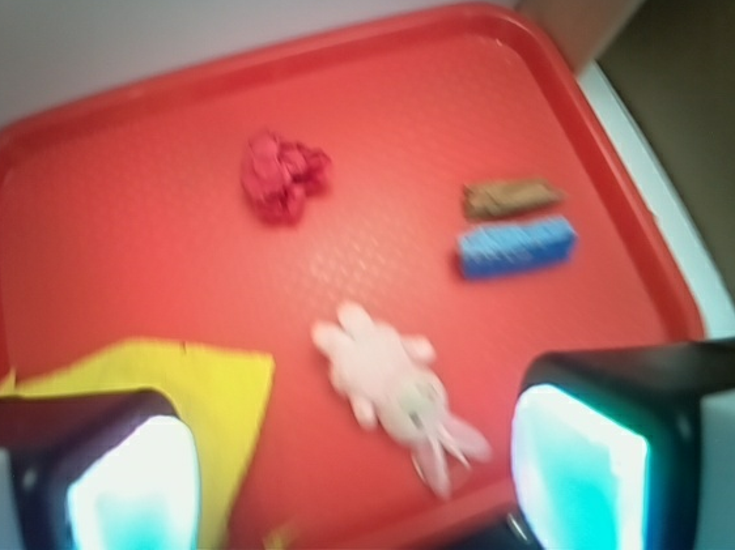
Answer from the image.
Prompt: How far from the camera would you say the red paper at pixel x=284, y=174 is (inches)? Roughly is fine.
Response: Roughly 11 in.

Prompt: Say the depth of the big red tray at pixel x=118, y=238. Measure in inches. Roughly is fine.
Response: Roughly 11 in.

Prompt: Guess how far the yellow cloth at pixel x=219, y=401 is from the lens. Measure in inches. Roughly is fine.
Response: Roughly 10 in.

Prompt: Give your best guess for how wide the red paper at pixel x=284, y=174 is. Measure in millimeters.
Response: Roughly 52 mm.

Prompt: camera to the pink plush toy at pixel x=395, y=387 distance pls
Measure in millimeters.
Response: Roughly 241 mm.

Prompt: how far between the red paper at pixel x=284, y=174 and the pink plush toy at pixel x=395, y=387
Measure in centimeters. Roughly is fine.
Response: Roughly 15 cm.

